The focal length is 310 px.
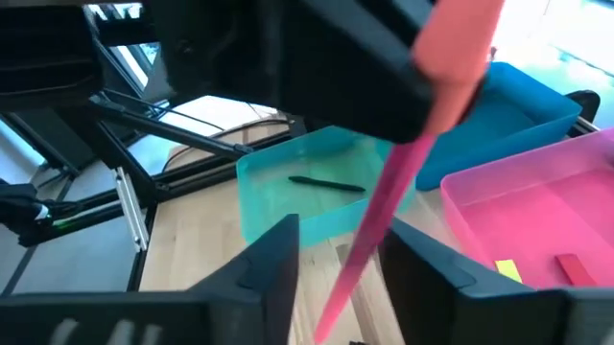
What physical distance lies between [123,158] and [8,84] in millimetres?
511

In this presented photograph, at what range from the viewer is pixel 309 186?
555 mm

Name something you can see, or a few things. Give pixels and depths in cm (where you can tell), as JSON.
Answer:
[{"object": "yellow eraser", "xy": [507, 271]}, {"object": "red eraser", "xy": [568, 266], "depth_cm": 35.3}]

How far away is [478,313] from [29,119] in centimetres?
309.8

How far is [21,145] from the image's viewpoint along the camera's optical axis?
2.576m

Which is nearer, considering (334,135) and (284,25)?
(284,25)

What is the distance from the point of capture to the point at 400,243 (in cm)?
8.5

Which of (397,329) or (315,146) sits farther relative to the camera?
(315,146)

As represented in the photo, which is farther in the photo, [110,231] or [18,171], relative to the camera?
[18,171]

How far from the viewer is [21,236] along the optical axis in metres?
0.608

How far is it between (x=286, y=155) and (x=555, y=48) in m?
2.517

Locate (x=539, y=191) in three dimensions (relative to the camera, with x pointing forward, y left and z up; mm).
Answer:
(438, -321, -25)

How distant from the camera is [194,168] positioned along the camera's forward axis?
0.645m

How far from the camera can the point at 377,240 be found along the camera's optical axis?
8.8cm

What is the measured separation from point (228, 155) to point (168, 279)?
23.1 centimetres

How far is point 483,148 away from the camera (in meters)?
0.439

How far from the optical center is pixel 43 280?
5.542ft

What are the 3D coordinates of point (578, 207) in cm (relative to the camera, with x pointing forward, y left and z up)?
(40.7, -34.9, -4.5)
